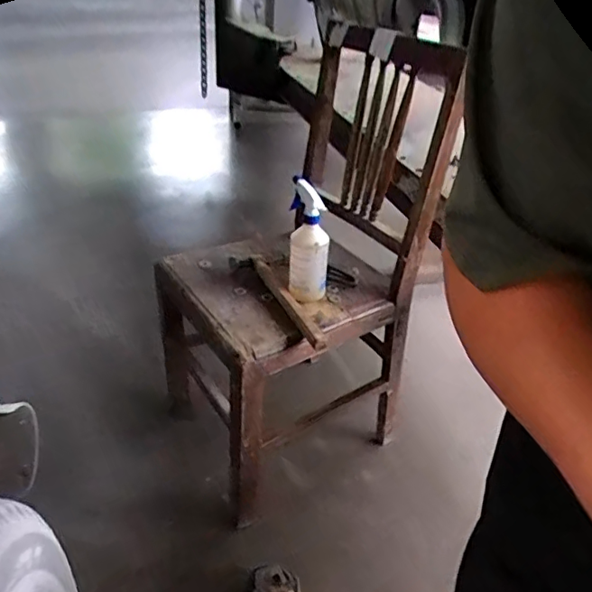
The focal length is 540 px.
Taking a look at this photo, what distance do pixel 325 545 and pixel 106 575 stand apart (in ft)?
1.502

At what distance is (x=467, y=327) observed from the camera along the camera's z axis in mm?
379

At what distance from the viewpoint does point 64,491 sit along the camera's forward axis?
1.128 metres

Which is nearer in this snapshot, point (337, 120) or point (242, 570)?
point (242, 570)

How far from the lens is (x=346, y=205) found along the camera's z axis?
1.143 m

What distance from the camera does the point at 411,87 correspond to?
0.974 metres

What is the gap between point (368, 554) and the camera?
114.3 cm

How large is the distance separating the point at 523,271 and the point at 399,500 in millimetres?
1044

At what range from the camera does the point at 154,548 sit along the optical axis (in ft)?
3.901

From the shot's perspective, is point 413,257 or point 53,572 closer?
point 53,572

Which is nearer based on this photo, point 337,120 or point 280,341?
point 280,341

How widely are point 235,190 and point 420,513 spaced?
5.834 feet

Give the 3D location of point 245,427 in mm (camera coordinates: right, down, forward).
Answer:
(-90, 236, 962)

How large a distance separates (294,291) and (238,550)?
0.523 meters

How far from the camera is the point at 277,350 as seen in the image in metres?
0.914

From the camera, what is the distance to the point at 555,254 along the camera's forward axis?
0.320m

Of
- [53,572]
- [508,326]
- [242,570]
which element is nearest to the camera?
[508,326]

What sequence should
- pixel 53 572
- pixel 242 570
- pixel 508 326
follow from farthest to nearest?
pixel 242 570
pixel 53 572
pixel 508 326

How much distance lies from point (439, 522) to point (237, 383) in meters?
0.655

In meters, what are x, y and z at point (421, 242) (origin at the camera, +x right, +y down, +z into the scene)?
(0.233, -0.100, 0.993)

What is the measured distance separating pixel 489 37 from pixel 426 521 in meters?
1.152

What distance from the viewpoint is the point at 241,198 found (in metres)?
2.595

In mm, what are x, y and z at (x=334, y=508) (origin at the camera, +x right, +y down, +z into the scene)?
(85, 470, 1185)
